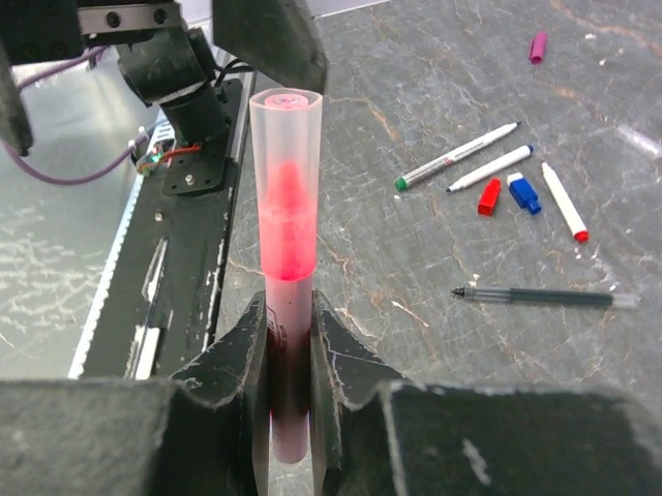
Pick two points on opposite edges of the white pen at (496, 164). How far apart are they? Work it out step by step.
Physical size ~ 8.5 cm
Endpoints: (446, 190), (532, 147)
Size in the image = sqrt((532 - 446)**2 + (190 - 147)**2) = 96 px
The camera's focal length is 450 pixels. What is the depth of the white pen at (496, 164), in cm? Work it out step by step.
Distance from the camera = focal length * physical size / size in the image = 450 * 8.5 / 96 = 39.8 cm
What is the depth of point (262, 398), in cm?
9.7
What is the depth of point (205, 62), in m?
0.443
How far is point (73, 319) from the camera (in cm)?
42.1
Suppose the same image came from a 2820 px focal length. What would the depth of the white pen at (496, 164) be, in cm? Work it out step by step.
Distance from the camera = focal length * physical size / size in the image = 2820 * 8.5 / 96 = 249.7 cm
